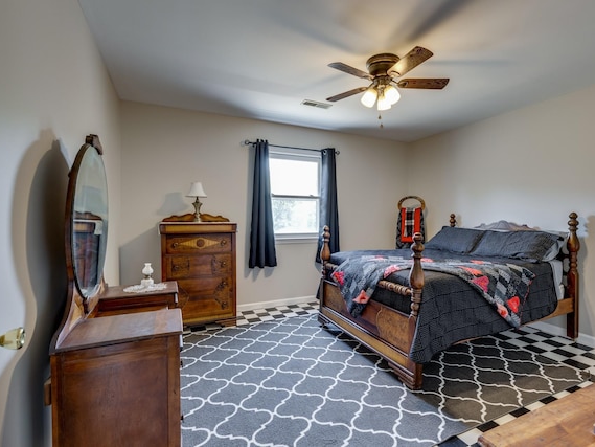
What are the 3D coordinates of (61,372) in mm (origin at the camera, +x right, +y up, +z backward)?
(-846, -533, -1165)

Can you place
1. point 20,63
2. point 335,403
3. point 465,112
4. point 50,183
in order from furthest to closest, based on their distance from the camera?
point 465,112 → point 335,403 → point 50,183 → point 20,63

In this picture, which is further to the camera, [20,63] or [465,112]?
[465,112]

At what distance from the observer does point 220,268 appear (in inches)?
135

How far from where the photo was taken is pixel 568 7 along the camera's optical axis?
1.83 metres

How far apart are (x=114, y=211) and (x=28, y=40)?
6.75ft

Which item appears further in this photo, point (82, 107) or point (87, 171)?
point (82, 107)

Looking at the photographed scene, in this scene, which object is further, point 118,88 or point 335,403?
point 118,88

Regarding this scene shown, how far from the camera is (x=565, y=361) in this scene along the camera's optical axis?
260 centimetres

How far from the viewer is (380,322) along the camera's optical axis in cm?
251

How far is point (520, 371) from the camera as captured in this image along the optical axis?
2444 millimetres

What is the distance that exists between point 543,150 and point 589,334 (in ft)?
6.24

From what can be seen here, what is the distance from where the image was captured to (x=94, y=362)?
3.96 feet

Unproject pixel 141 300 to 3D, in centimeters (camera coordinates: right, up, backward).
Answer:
(-99, -49, -205)

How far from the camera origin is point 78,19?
1895 millimetres

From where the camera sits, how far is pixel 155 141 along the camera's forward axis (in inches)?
143

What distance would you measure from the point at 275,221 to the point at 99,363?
10.4 feet

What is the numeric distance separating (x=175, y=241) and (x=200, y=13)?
80.5 inches

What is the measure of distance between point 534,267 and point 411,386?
1.65 metres

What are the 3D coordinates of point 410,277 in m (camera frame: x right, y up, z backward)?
(0.79, -0.38, -2.17)

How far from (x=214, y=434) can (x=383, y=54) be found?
8.89 ft

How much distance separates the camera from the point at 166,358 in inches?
51.2

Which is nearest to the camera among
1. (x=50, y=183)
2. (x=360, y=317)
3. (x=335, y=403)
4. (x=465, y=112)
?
(x=50, y=183)
